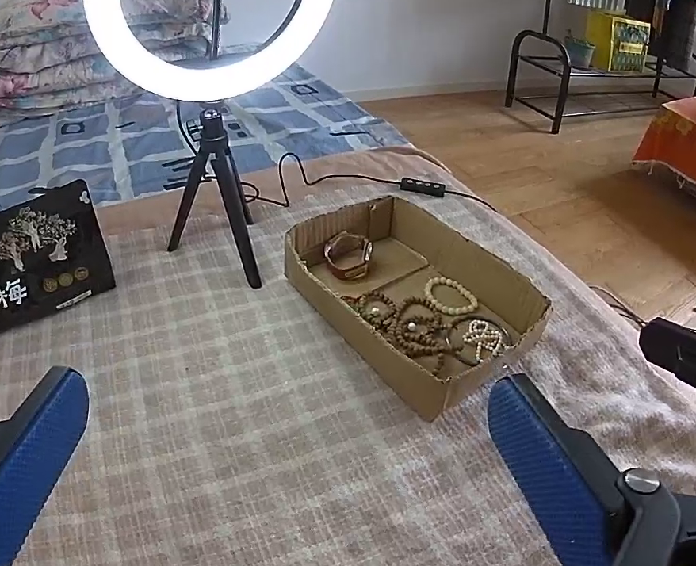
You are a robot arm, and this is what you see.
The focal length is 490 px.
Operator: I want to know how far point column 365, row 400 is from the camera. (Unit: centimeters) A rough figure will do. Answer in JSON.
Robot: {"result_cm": 44}
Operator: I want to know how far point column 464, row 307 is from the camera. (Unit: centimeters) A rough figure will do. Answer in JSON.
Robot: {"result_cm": 54}
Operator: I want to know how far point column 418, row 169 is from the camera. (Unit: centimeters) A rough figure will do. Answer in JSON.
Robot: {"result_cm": 80}
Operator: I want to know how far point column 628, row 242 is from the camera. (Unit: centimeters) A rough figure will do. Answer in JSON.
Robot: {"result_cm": 126}
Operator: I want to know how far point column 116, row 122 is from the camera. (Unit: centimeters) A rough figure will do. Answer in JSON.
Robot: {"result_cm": 98}
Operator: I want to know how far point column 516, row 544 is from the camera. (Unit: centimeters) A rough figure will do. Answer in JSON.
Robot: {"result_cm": 33}
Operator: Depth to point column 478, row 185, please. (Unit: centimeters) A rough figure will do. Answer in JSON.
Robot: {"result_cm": 146}
